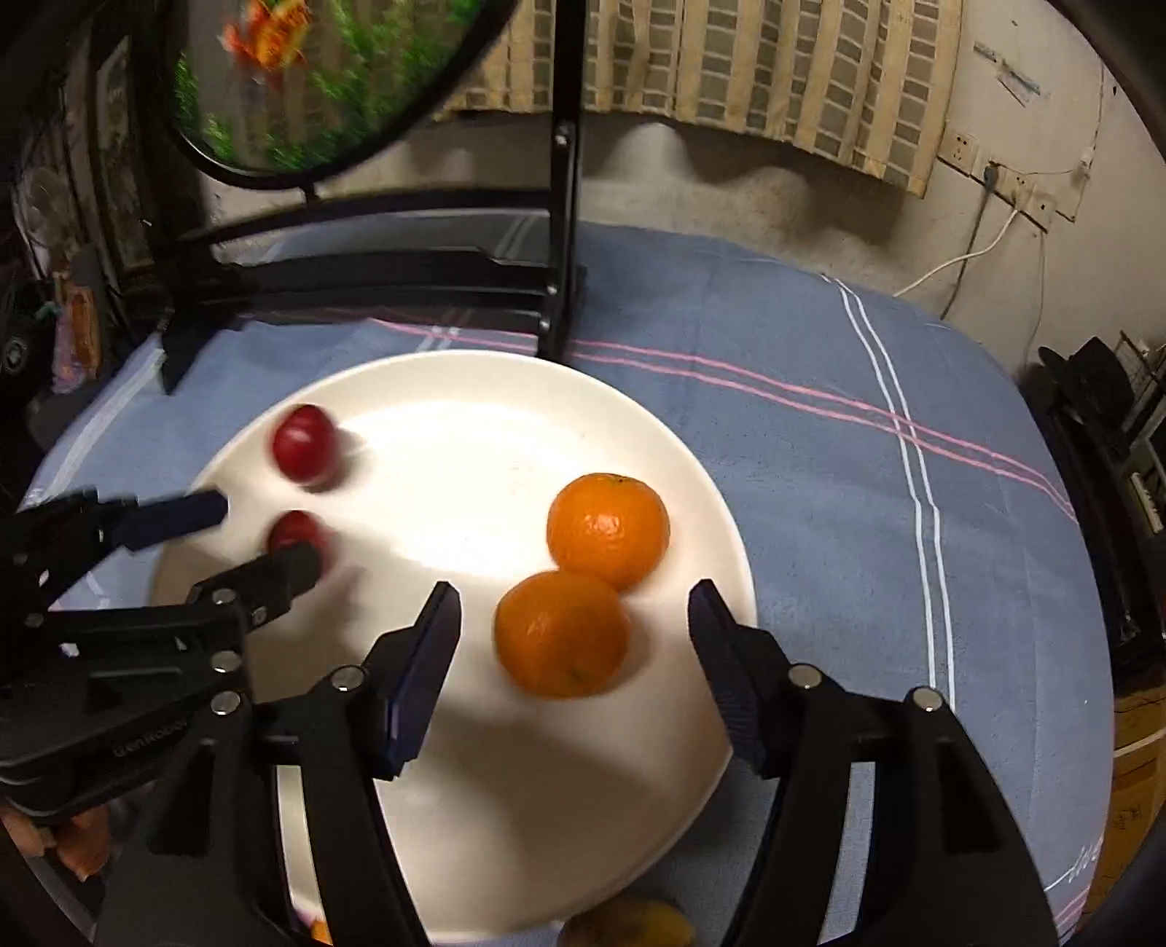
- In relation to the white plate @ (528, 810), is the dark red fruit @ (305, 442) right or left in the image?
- Left.
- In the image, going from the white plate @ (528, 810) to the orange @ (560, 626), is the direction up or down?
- Up.
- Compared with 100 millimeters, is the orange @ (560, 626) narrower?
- Yep.
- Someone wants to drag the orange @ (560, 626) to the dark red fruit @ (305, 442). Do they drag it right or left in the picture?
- Left.
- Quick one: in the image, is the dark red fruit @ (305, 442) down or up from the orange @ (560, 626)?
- Up.
